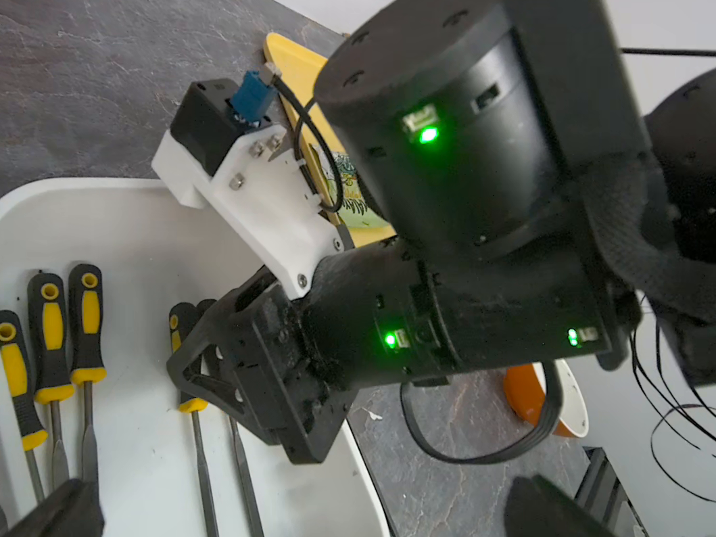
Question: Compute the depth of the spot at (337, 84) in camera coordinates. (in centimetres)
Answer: The camera is 11.6 centimetres from the spot at (337, 84).

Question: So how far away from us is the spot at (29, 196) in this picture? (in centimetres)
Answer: I'd estimate 18.0 centimetres.

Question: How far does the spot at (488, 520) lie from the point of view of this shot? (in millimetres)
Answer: The camera is 451 millimetres from the spot at (488, 520).

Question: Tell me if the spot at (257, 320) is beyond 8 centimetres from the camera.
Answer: yes

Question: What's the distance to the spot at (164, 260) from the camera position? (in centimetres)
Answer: 29.0 centimetres from the camera.

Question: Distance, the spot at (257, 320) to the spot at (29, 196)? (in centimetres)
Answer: Around 11.6 centimetres, point to point.

